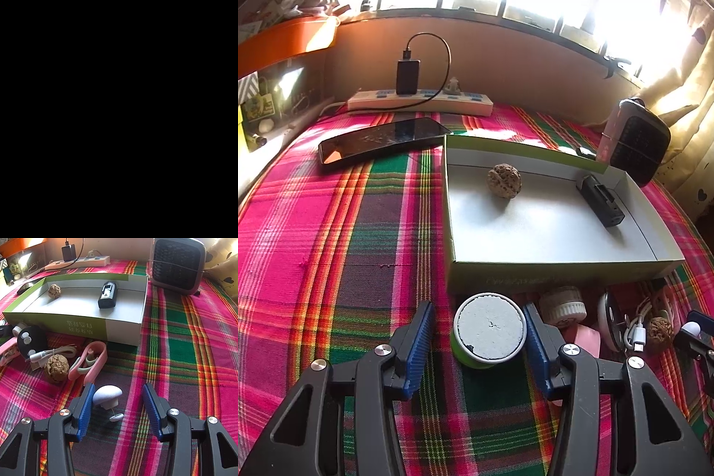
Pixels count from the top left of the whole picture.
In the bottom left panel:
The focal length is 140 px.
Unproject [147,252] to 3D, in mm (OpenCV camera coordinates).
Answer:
(117, -416, 413)

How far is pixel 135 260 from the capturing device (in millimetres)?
450

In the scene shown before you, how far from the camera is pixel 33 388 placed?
0.126 meters

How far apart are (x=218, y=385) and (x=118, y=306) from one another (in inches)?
7.34

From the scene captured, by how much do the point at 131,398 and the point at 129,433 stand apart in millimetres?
33

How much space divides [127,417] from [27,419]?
8.3cm

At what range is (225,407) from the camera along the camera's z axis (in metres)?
0.109

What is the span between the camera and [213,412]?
108 mm

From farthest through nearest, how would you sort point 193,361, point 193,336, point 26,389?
point 193,336 → point 193,361 → point 26,389

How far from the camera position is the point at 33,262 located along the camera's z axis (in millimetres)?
422

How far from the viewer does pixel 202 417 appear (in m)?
0.107

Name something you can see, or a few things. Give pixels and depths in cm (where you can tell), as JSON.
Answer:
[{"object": "white mushroom-shaped night light", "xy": [107, 396], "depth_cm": 10.3}, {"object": "small heater", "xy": [178, 262], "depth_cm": 19.7}, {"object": "black round disc", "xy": [31, 341], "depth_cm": 14.2}, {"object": "shallow green-and-white box", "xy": [123, 331], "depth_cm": 14.5}, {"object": "white cable", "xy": [53, 353]}, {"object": "walnut", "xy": [54, 291], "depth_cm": 21.9}]

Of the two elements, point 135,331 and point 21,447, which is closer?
point 21,447

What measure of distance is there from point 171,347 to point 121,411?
3.86 inches

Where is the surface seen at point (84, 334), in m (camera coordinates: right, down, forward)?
(-0.043, -0.028, 0.162)

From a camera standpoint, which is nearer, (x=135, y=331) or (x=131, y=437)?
(x=131, y=437)

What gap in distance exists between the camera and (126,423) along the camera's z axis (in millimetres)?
110

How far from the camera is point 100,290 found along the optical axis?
244 mm
